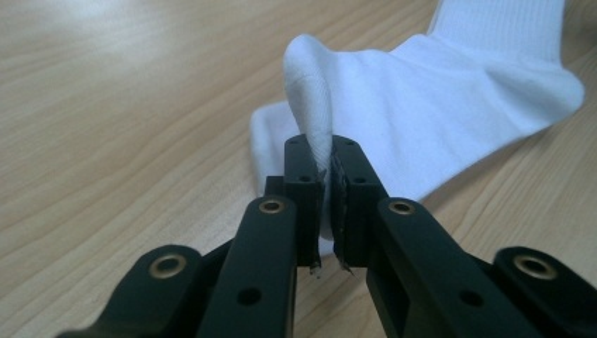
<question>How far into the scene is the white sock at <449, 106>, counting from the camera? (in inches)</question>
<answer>6.5</answer>
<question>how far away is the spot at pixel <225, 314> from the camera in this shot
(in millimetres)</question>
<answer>48</answer>
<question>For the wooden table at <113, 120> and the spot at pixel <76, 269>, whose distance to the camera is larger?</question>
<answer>wooden table at <113, 120></answer>
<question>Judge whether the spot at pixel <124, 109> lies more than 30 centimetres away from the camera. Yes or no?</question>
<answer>no</answer>
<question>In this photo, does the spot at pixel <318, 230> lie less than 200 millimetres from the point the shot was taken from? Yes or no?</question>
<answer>yes</answer>
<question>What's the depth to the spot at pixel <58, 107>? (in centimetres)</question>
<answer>16.5</answer>
